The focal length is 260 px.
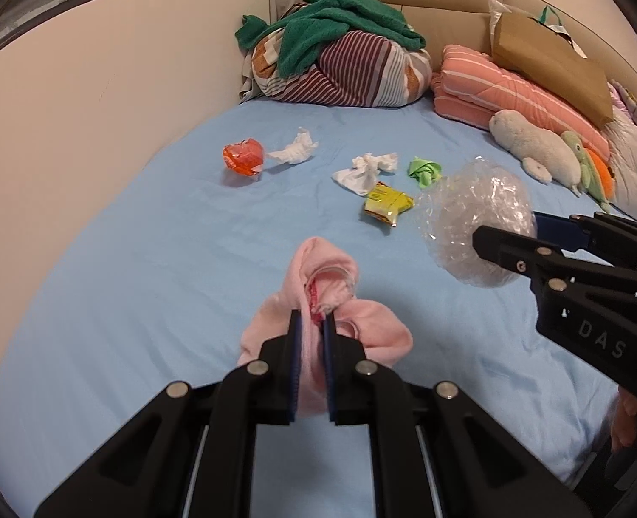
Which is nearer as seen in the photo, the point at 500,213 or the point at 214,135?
the point at 500,213

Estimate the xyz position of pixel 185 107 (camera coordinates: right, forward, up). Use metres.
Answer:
(-0.365, 0.563, 0.418)

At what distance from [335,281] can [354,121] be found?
1.882 ft

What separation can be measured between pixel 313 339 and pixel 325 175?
1.163ft

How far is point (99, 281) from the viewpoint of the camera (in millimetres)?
297

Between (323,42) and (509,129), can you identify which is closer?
(509,129)

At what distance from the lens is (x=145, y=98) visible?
436mm

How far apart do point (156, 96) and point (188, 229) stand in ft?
1.41

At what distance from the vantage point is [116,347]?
23.4 centimetres

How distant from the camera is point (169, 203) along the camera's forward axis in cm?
39.8

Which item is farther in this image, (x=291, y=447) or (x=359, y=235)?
(x=359, y=235)

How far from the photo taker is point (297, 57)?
54.9 centimetres

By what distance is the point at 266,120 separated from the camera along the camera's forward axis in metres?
0.59

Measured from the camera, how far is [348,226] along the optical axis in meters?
0.34

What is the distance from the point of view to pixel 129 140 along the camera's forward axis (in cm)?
44.7

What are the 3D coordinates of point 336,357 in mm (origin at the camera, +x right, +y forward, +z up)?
(6, 84, -33)

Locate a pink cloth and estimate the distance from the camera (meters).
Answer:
[366, 334], 0.120 meters

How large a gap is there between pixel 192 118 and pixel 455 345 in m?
0.79

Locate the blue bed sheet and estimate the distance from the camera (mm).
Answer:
(162, 253), 326 mm
